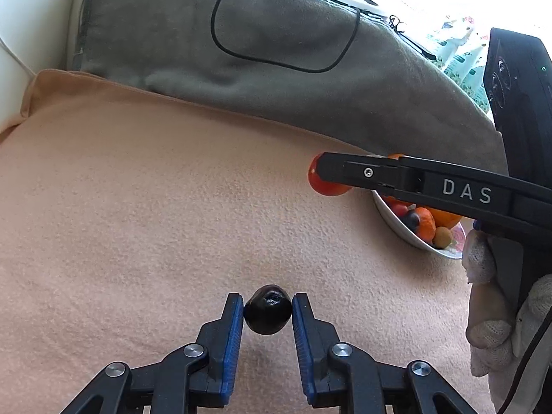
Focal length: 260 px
### will need to grip the small dark plum @ (267,314), how wide is it
Give it in centimetres. A rough figure will do.
It measures about 2 cm.

### Can you tell how far the small dark plum @ (267,314) is from the camera (centimetres)? A rough figure will do.
11 cm or so.

